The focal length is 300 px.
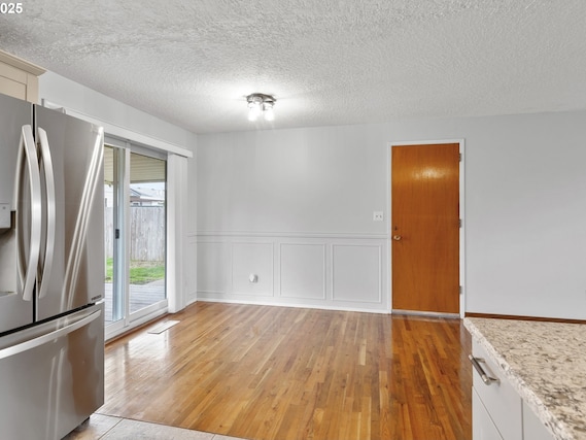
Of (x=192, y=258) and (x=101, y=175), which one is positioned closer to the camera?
(x=101, y=175)

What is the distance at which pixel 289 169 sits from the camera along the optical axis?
168 inches

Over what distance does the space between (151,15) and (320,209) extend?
9.27 ft

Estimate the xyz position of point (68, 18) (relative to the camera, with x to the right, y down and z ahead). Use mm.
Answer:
(-1337, -1206, 1879)

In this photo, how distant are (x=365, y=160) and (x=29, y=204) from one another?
3.40 m

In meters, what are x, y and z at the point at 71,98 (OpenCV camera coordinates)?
(-1.94, -1.07, 2.77)

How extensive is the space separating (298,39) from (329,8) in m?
0.36

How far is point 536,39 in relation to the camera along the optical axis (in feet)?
6.59

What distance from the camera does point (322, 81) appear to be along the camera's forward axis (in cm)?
273

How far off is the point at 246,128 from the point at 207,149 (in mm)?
740

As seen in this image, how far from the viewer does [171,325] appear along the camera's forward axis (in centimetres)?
360

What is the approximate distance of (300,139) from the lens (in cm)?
423

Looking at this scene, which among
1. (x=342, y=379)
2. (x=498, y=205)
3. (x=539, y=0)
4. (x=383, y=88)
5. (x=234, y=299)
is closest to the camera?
(x=539, y=0)

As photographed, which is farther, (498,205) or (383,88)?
(498,205)

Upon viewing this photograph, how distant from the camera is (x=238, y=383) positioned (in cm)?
232

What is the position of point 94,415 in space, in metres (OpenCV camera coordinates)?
(-1.26, 1.25, 2.00)

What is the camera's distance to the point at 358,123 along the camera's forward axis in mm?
3956

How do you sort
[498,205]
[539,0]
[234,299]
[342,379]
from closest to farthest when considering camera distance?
[539,0], [342,379], [498,205], [234,299]

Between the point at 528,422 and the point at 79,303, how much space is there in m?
2.13

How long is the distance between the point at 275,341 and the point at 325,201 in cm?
192

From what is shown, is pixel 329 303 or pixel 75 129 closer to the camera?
pixel 75 129

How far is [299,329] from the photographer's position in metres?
3.42

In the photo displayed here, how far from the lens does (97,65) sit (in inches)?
97.9
